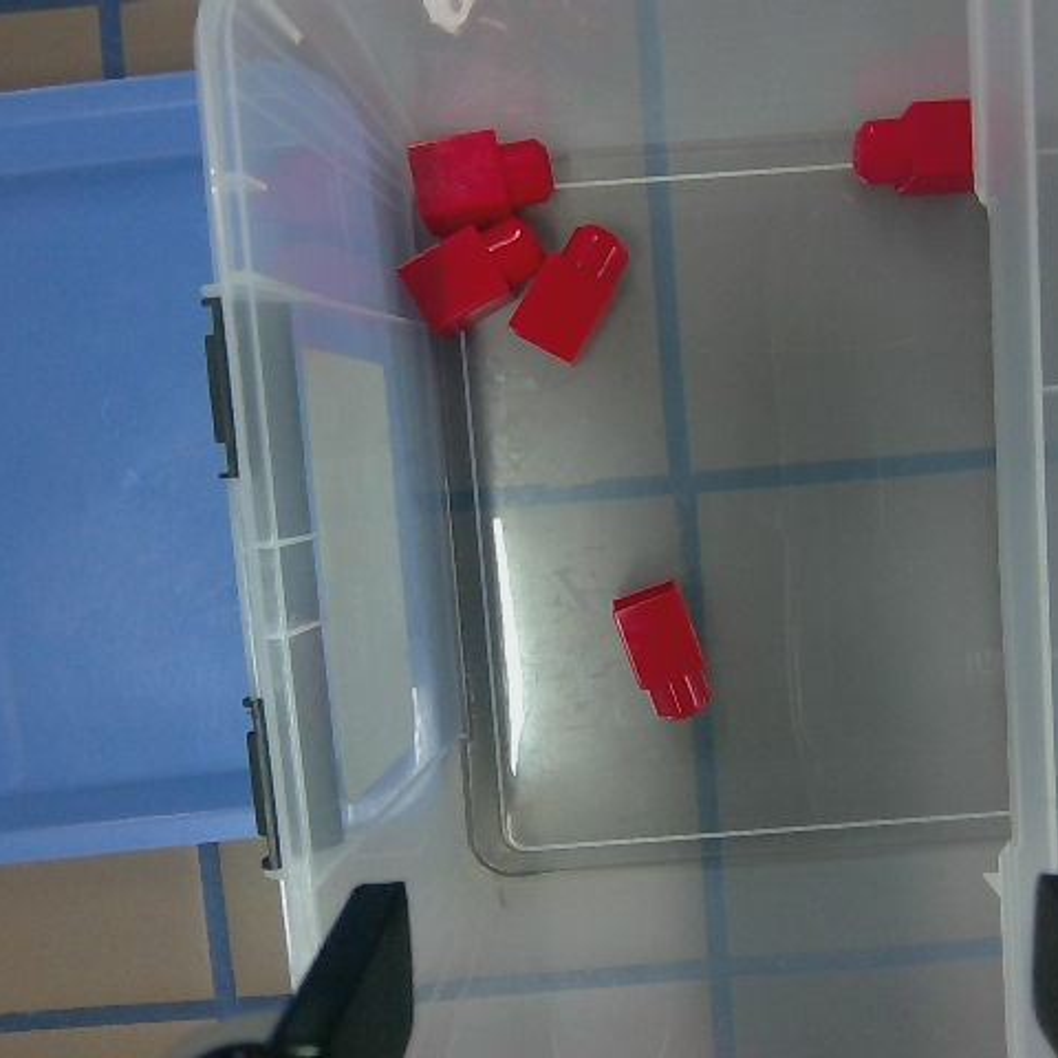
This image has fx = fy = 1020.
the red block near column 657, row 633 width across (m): 0.030
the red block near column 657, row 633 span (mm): 58
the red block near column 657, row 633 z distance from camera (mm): 439
